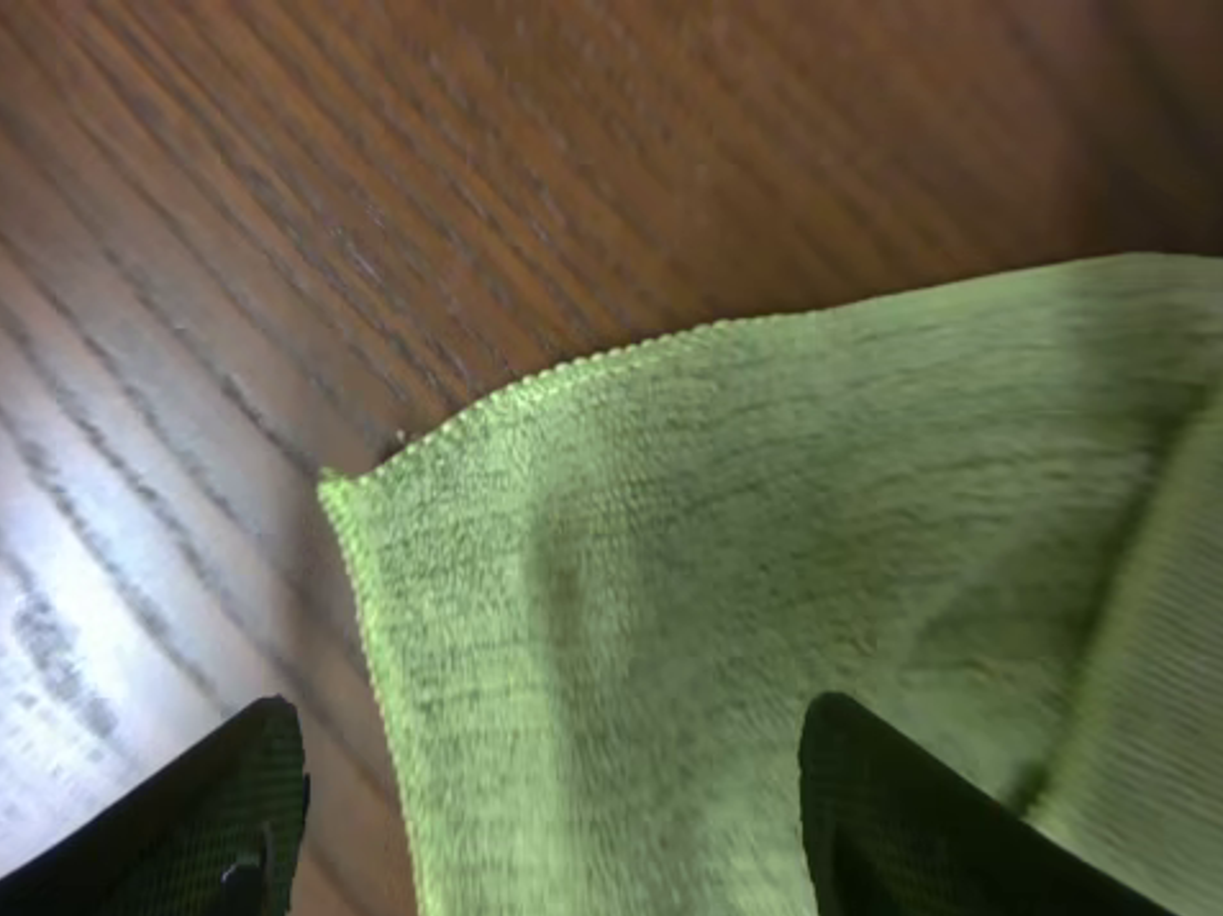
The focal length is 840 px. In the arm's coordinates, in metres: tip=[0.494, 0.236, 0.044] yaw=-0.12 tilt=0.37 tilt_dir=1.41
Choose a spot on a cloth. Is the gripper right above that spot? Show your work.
Cloth: pixel (785, 509)
Where the gripper would land: (537, 641)
Offset right in the picture ≈ 0.041 m
Offset up in the picture ≈ 0.024 m
Picture right, in the arm's axes = (cos(yaw), sin(yaw)) = (cos(-0.12), sin(-0.12)) = (0.993, -0.120)
Picture up, in the arm's axes = (-sin(yaw), cos(yaw)) = (0.120, 0.993)
Move = offset right · picture right + offset up · picture up = 0.041 · (0.993, -0.120) + 0.024 · (0.120, 0.993) = (0.044, 0.019) m
New position = tip + move = (0.494, 0.236) + (0.044, 0.019) = (0.538, 0.255) m
Distance to move = √(0.044² + 0.019²) = 0.048 m
Lined up (within 0.02 m)? 0.048 ≥ 0.02, so no
